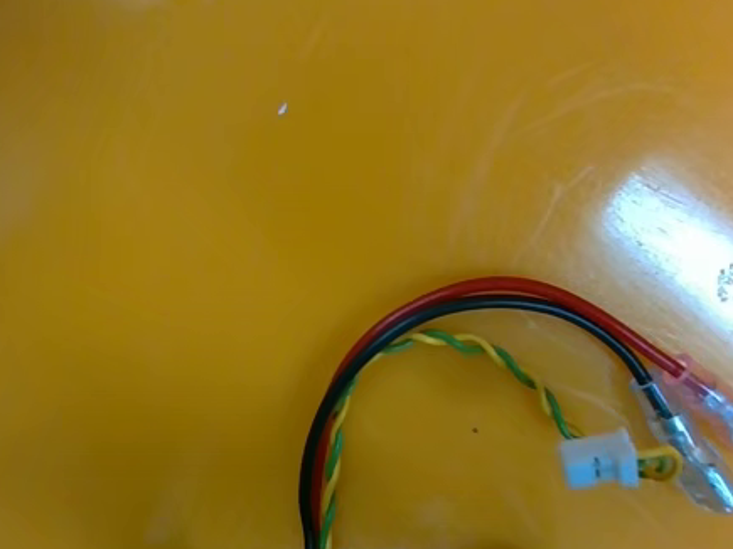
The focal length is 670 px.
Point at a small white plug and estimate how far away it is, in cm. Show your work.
Position in the image: (612, 455)
Edge pixels: (564, 463), (638, 458)
Apparent size = √((638 - 564)² + (463 - 458)²) = 74 px
True size ≈ 1.1 cm
Depth = focal length × true size / apparent size = 670 × 1.1 / 74 = 10.0 cm
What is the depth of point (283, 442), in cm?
9.6
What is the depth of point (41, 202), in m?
0.089
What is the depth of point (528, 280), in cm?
9.3
